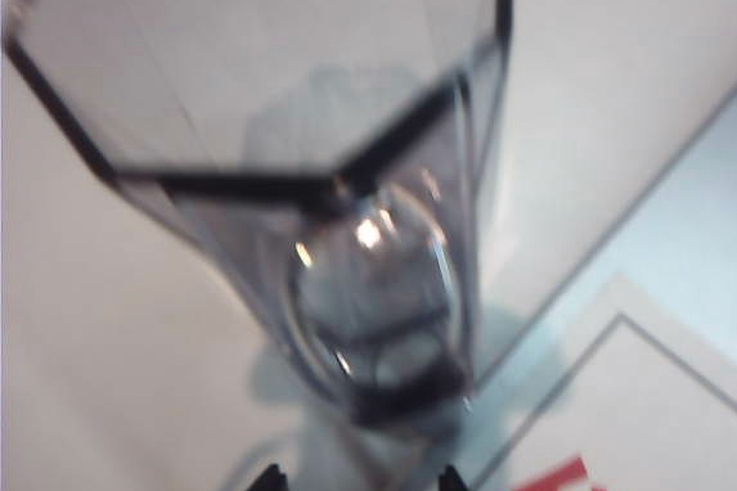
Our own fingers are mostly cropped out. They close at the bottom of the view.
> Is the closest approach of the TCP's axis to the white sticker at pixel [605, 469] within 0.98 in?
nope
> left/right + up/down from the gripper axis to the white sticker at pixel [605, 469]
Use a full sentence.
To center the white sticker at pixel [605, 469] on the tool axis, the gripper moves 51 mm right and 30 mm down.
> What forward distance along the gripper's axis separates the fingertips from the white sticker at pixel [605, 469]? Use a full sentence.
The remaining forward travel before the fingers are even with the white sticker at pixel [605, 469] is 29 mm.
